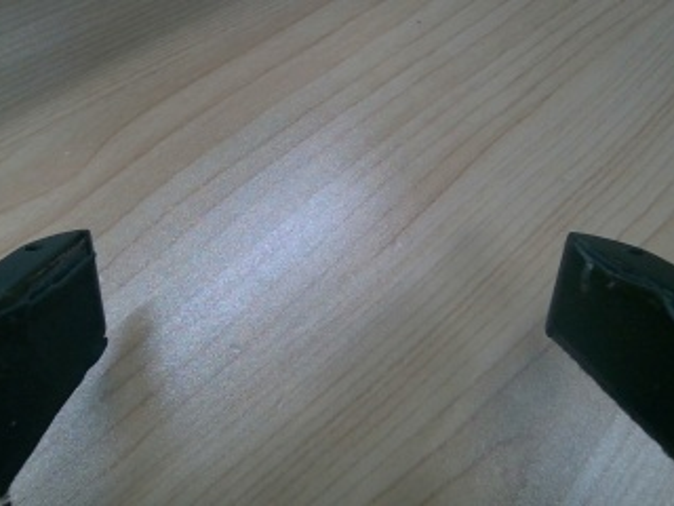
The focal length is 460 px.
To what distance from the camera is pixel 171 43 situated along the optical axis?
0.142 m

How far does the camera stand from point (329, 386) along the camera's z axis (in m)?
0.109

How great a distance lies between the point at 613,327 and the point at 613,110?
0.357ft

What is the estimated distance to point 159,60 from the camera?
0.139 meters

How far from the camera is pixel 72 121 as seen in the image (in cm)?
12.6

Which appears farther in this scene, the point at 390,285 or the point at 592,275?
the point at 390,285

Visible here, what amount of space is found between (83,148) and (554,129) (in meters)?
0.144

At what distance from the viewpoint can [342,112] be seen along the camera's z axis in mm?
142

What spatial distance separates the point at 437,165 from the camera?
0.457 ft

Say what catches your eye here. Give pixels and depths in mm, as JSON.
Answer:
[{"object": "bench", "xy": [293, 159], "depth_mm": 132}]

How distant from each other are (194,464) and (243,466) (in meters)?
0.011

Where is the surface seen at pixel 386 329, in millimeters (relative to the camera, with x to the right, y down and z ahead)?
(12, 19, 117)

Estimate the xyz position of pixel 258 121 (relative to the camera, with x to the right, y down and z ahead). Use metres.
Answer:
(-0.024, -0.040, 0.136)

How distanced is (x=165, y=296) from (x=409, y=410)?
66 millimetres

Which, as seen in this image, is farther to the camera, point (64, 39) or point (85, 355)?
point (64, 39)

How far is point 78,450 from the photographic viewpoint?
0.313 feet

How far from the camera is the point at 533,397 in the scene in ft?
0.383
